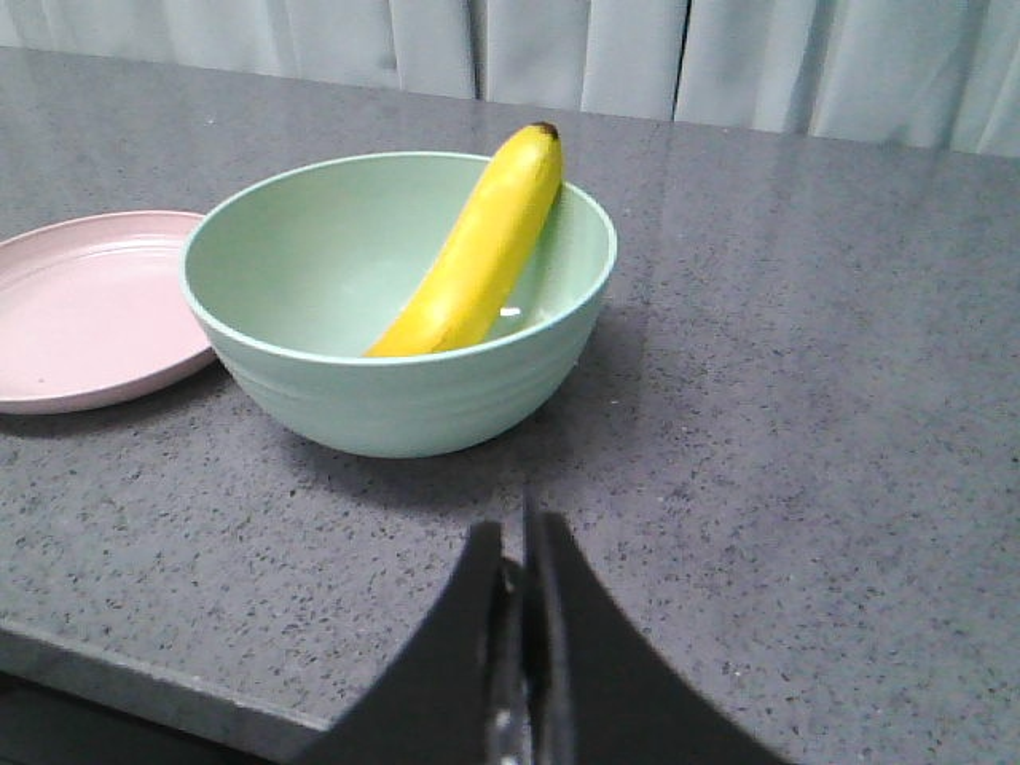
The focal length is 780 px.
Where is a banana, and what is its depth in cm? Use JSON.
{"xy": [474, 246], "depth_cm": 38.6}
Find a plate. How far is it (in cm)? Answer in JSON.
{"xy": [80, 311], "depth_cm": 47.8}
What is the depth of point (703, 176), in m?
0.644
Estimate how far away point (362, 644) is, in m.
0.300
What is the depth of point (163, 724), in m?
0.316
